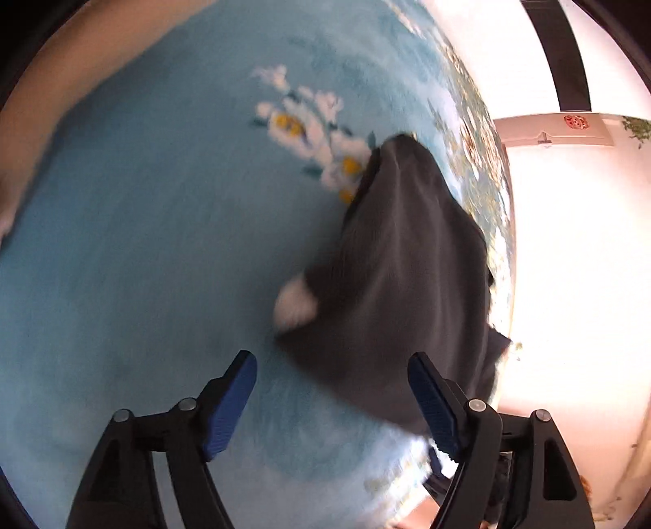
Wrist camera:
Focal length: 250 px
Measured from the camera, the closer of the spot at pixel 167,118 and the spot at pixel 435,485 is the spot at pixel 167,118.
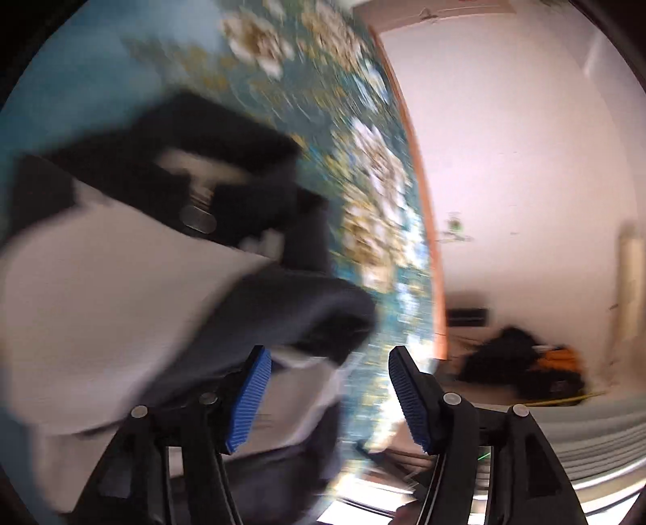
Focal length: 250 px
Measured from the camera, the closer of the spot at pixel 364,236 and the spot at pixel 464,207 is the spot at pixel 364,236.
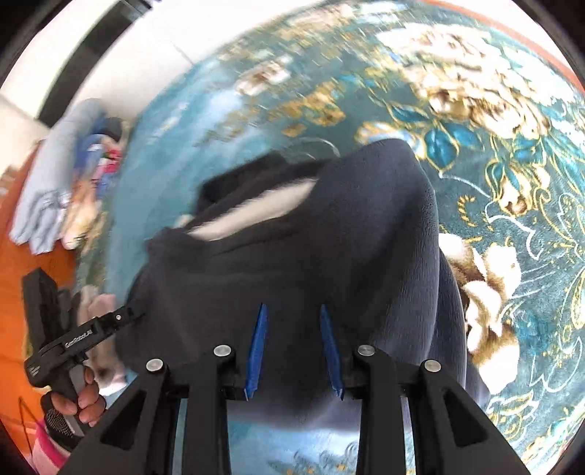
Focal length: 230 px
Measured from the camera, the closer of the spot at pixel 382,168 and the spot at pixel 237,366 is the spot at pixel 237,366.
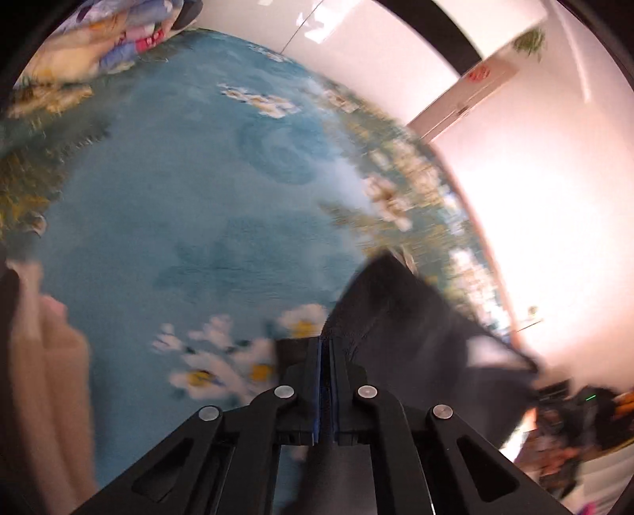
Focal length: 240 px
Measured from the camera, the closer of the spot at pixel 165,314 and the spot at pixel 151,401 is the spot at pixel 151,401.
